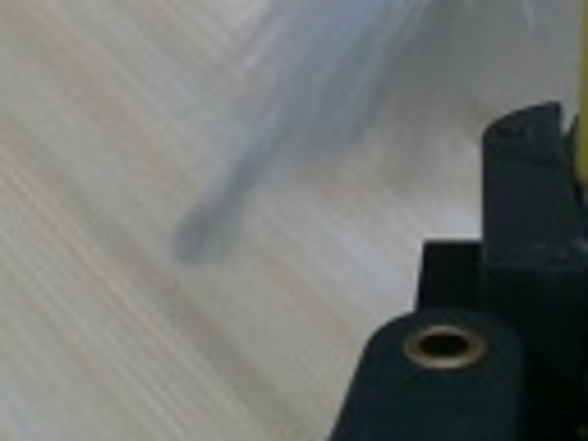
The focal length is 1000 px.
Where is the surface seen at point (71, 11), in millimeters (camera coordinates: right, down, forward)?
(-71, -69, 341)

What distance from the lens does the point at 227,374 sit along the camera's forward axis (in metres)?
0.278

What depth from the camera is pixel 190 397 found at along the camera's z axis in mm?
276

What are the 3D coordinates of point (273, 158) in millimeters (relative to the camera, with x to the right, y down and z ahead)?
(-5, -19, 308)

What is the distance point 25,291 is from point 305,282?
0.076 m

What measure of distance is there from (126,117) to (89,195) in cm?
2.8

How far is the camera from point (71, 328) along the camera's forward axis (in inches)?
11.36

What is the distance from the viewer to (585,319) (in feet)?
0.260

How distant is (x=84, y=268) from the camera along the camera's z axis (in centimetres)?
29.6

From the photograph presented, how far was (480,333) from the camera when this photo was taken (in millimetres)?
74

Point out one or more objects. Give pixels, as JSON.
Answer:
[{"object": "white feather", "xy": [383, 16]}]

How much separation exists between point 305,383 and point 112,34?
0.440 ft

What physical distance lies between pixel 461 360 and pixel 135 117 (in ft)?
0.844

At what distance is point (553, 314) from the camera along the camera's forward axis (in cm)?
7.9

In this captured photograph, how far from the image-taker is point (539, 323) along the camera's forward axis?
3.14 inches
